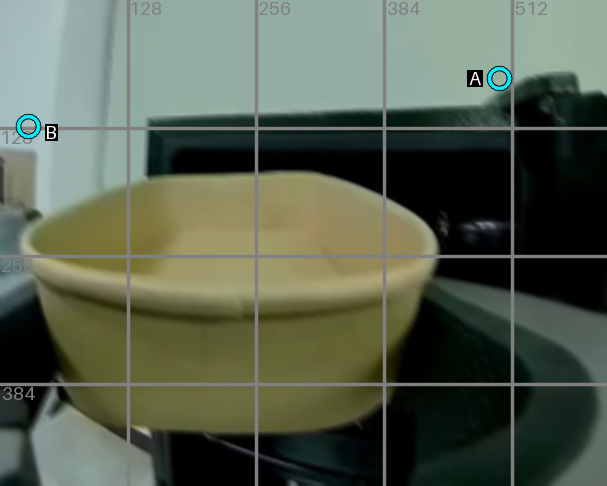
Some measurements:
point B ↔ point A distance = 1499 millimetres
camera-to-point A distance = 670 millimetres
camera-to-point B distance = 818 millimetres
